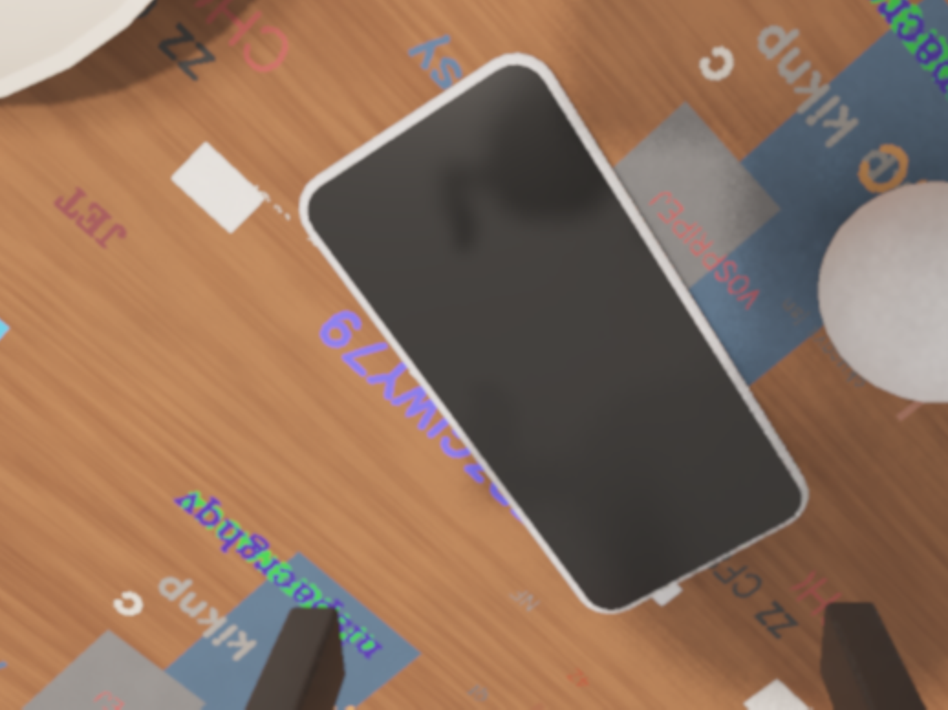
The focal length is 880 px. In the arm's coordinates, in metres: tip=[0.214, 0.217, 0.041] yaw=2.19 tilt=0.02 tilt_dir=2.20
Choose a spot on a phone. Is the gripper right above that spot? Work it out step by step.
Phone: pixel (555, 335)
Going straight down, the gripper lands at: (565, 341)
Offset right in the picture ≈ -0.002 m
Offset up in the picture ≈ 0.002 m
Picture right, in the arm's axes = (cos(yaw), sin(yaw)) = (cos(2.19), sin(2.19)) = (-0.580, 0.814)
Picture up, in the arm's axes = (-sin(yaw), cos(yaw)) = (-0.814, -0.580)
Move = offset right × picture right + offset up × picture up = -0.002 × (-0.580, 0.814) + 0.002 × (-0.814, -0.580) = (0.000, -0.003) m
Target = tip + move = (0.214, 0.217) + (0.000, -0.003) = (0.214, 0.214) m
Length of the move = √(0.000² + (-0.003)²) = 0.003 m
Lined up (within 0.02 m)? 0.003 < 0.02, so yes
